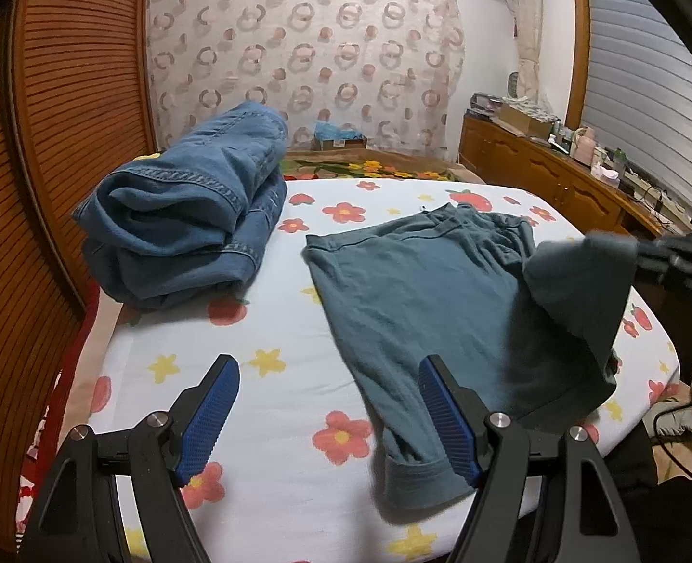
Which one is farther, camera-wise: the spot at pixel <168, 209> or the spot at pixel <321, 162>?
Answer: The spot at pixel <321, 162> is more distant.
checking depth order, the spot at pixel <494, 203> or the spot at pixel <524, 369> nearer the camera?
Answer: Pretty sure it's the spot at pixel <524, 369>.
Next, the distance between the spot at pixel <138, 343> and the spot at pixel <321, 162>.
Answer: Looks like 122.5 cm.
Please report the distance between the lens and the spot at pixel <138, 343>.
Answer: 18.8 cm from the camera.
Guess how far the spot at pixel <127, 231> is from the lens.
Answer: Roughly 18.0 cm.
